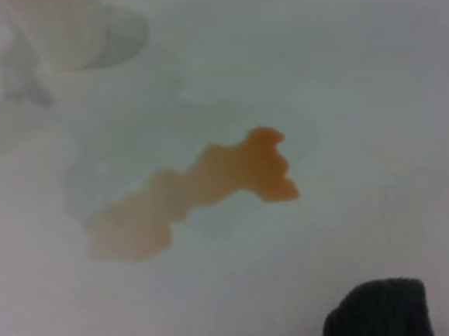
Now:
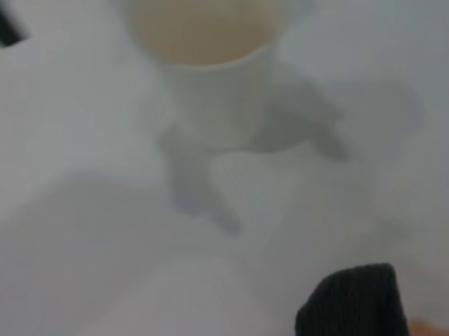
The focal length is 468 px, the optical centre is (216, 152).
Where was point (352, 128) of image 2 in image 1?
[180, 42]
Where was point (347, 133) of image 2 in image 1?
[176, 45]
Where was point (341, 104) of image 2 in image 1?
[172, 28]
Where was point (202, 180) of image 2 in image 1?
[66, 92]
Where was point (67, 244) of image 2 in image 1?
out of view
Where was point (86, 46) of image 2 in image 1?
out of view
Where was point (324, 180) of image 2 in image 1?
[161, 77]
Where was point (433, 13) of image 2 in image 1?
out of view
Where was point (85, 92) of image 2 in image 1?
out of view
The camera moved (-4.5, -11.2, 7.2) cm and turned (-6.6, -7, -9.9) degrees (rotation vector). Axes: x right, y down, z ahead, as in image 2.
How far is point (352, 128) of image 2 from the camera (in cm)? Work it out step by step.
In image 1: (180, 42)
Lens distortion: small
Without the rotation = (180, 42) rotated by (6.6, 7, 9.9) degrees = (262, -16)
Disparity in y = -16 - 128 = -144 px
Pixels from centre = -16 - 152 = -168 px
Depth = (focal length × move down - pixels from centre × move ahead) / disparity = (468 × (-11.2) - (-168) × 7.2) / (-144) = (-5241.6 - (-1209.6)) / (-144) = -4032 / (-144) = 28.0 cm
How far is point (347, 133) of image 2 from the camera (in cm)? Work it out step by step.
In image 1: (176, 45)
Lens distortion: small
Without the rotation = (176, 45) rotated by (6.6, 7, 9.9) degrees = (257, -14)
Disparity in y = -14 - 133 = -147 px
Pixels from centre = -14 - 152 = -166 px
Depth = (focal length × move down - pixels from centre × move ahead) / disparity = (468 × (-11.2) - (-166) × 7.2) / (-147) = (-5241.6 - (-1195.2)) / (-147) = -4046.4 / (-147) = 27.5 cm
